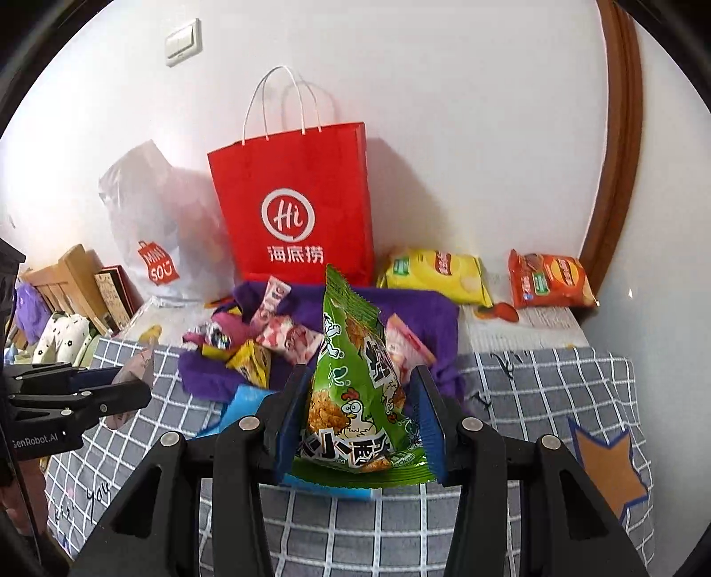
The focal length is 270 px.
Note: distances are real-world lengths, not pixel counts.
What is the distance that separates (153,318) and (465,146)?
0.66 metres

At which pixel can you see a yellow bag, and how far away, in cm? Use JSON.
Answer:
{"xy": [438, 273], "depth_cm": 43.4}

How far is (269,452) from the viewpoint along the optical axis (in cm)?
6.9

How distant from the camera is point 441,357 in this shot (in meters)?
0.31

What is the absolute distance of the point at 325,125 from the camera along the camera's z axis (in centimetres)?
37.2

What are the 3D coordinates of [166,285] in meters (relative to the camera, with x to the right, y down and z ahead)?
(-0.371, -0.033, 0.427)

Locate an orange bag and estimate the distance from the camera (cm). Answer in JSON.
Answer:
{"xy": [551, 280], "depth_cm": 40.9}

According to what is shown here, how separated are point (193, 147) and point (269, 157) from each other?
0.24 m

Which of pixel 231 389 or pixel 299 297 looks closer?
pixel 231 389

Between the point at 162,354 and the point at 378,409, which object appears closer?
the point at 378,409

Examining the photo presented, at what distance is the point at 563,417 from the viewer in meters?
0.25

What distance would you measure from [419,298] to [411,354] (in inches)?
5.34

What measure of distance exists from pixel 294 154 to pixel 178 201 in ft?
0.73

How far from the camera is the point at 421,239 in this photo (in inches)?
19.28

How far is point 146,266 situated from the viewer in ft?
1.35

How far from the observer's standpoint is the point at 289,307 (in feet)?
1.45

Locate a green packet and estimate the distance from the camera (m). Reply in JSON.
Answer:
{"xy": [356, 400], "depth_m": 0.092}

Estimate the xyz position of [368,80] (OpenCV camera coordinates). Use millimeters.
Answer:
(12, -340, 316)

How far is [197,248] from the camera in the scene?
400mm

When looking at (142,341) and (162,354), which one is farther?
(142,341)
